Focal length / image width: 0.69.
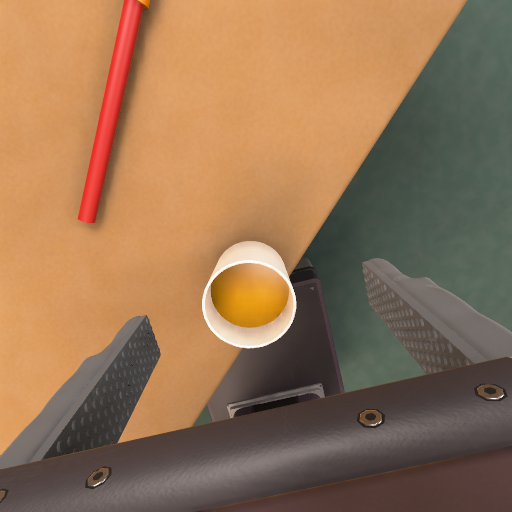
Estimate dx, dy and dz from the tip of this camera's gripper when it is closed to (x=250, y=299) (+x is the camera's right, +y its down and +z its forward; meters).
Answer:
(-0.007, 0.017, 0.183)

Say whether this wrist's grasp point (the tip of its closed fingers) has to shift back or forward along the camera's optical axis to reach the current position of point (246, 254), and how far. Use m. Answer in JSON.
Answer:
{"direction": "forward", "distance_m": 0.157}

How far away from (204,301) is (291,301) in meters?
0.083

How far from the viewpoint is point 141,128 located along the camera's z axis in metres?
0.380

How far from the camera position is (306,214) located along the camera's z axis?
403 millimetres

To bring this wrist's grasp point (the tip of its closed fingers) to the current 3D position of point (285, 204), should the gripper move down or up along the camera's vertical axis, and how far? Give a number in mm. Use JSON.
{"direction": "up", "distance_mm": 85}

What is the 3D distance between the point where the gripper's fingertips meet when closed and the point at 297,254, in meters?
0.237

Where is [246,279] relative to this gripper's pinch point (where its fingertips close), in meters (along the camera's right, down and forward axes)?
(-0.011, -0.004, 0.178)

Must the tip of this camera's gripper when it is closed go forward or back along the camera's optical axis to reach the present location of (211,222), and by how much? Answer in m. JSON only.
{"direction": "forward", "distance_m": 0.221}

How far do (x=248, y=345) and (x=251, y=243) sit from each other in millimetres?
111

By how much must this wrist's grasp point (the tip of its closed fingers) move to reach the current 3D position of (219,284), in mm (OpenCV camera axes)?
(-38, 1, 179)

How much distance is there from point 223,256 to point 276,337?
10.2 centimetres

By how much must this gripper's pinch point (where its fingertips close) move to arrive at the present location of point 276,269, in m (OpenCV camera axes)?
(0.017, -0.015, 0.136)

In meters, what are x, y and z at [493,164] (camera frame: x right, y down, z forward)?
(0.722, -0.278, 1.092)

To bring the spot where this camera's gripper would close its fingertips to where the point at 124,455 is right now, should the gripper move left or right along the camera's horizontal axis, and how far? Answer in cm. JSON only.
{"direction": "left", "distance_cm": 2.7}

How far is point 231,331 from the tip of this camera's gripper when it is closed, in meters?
0.181

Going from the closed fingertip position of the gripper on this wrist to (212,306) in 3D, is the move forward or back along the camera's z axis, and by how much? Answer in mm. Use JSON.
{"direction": "forward", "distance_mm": 177}

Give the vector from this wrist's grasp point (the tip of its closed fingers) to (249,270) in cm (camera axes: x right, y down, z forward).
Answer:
(-0.8, -1.3, 17.6)

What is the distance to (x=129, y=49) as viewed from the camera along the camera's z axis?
0.346 metres

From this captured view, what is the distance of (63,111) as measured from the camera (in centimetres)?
37.6
